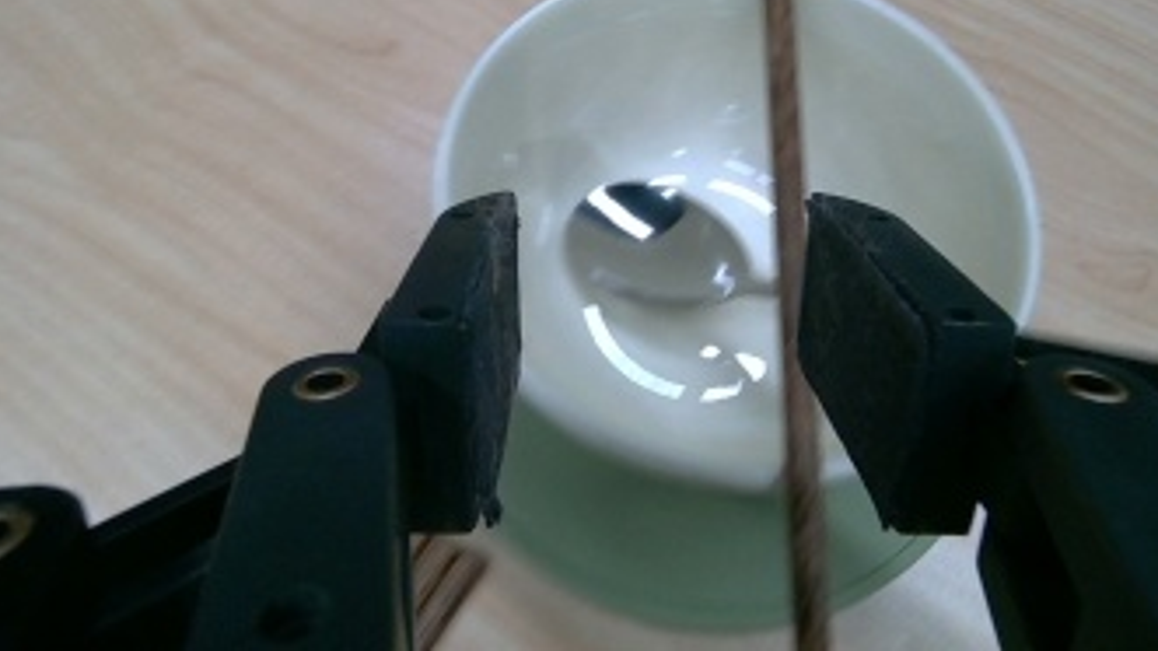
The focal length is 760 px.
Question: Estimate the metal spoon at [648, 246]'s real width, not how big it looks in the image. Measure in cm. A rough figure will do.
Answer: 4

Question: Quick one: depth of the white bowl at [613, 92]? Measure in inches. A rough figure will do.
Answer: 8

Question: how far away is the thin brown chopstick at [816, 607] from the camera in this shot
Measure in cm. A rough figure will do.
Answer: 18

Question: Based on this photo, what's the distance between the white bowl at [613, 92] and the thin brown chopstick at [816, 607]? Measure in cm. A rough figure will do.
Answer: 14

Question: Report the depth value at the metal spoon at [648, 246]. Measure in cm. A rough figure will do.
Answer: 20

